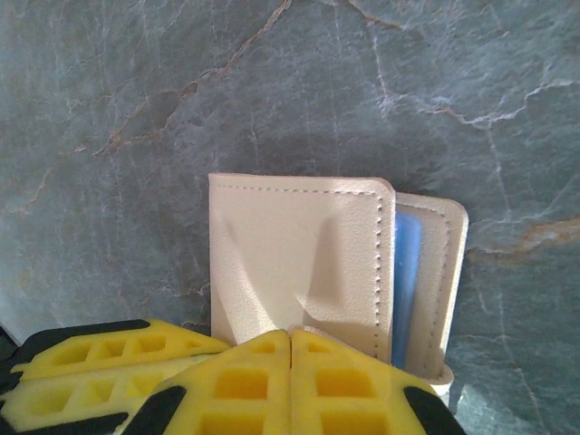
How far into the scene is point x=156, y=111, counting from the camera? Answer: The depth is 0.164 m.
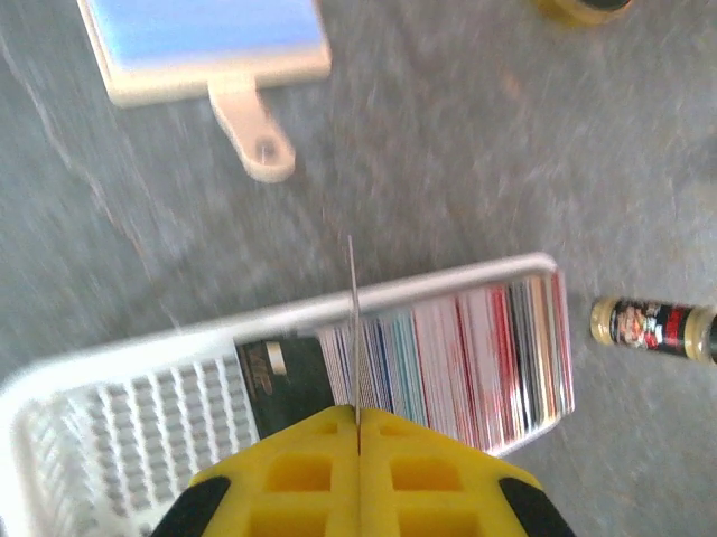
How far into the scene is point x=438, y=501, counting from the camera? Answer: The depth is 0.059 m.
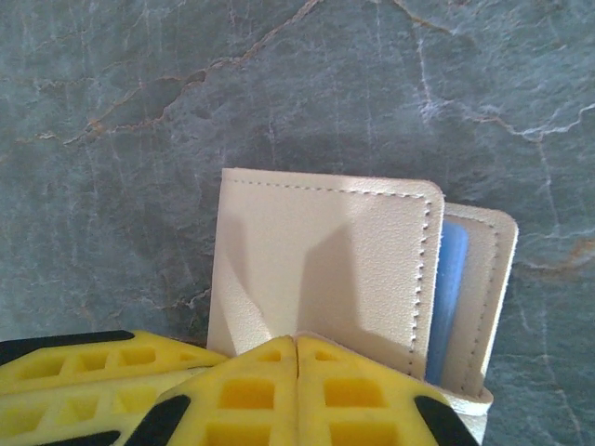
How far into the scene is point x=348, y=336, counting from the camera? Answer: The depth is 0.089 m.
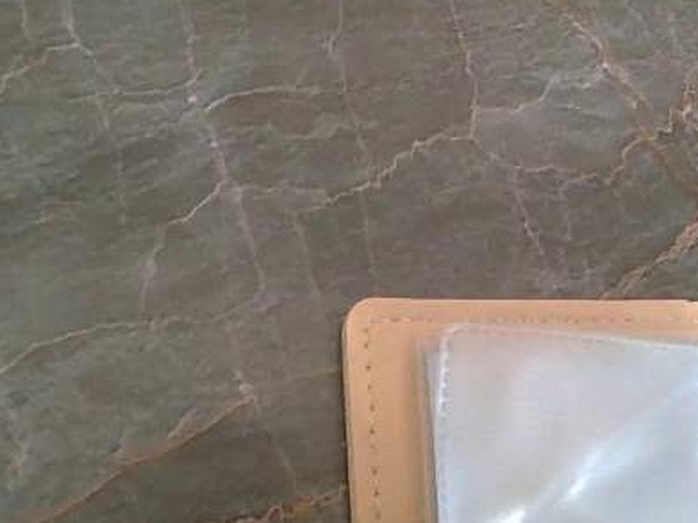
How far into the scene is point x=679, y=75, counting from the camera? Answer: The depth is 0.130 m.
